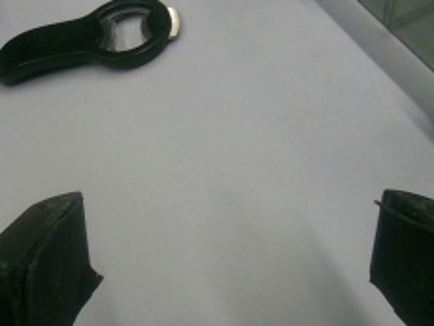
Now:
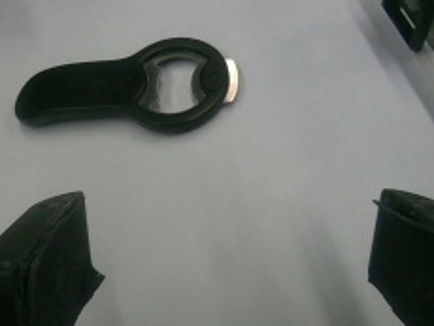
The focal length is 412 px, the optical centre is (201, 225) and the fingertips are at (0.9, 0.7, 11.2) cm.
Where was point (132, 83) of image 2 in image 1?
[91, 33]
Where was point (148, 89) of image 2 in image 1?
[105, 37]
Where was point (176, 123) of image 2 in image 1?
[131, 56]
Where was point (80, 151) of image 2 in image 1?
[52, 95]
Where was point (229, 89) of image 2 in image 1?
[172, 27]
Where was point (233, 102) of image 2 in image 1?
[176, 37]
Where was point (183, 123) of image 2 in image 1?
[137, 56]
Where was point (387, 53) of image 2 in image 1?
out of view
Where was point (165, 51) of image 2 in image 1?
[117, 8]
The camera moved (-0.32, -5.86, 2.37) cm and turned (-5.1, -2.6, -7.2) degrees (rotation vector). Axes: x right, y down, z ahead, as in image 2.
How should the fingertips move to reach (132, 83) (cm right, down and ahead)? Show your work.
Same point in image 1: (91, 33)
Lens distortion: small
Corrected for the turn = (91, 33) rotated by (5.1, 2.6, 7.2) degrees = (134, -23)
Shift in y = -23 - 83 = -106 px
Pixels from centre = -23 - 225 = -248 px
Depth = (focal length × move down - pixels from centre × move ahead) / shift = (412 × (-5.86) - (-248) × 2.37) / (-106) = (-2414.32 - (-587.76)) / (-106) = -1826.56 / (-106) = 17.2 cm
Right of the camera = (x - centre x) × depth / focal length = (132 - 201) × 17.2 / 412 = -2.9 cm
Down from the camera = (y - centre y) × depth / focal length = (83 - 225) × 17.2 / 412 = -5.9 cm
From the fingertips = (right, down, depth) - fingertips = (-2.9, -5.9, 17.2) - (0.9, 0.7, 11.2) = (-3.8, -6.6, 6.0) cm
Between the fingers? no
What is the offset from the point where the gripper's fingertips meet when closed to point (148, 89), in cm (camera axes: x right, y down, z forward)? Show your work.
Same point in image 1: (105, 37)
Lens distortion: small
Corrected for the turn = (105, 37) rotated by (5.1, 2.6, 7.2) degrees = (148, -17)
Shift in y = -17 - 89 = -106 px
Pixels from centre = -17 - 225 = -242 px
Depth = (focal length × move down - pixels from centre × move ahead) / shift = (412 × (-5.86) - (-242) × 2.37) / (-106) = (-2414.32 - (-573.54)) / (-106) = -1840.78 / (-106) = 17.4 cm
Right of the camera = (x - centre x) × depth / focal length = (148 - 201) × 17.4 / 412 = -2.2 cm
Down from the camera = (y - centre y) × depth / focal length = (89 - 225) × 17.4 / 412 = -5.7 cm
From the fingertips = (right, down, depth) - fingertips = (-2.2, -5.7, 17.4) - (0.9, 0.7, 11.2) = (-3.1, -6.4, 6.2) cm
Between the fingers? no
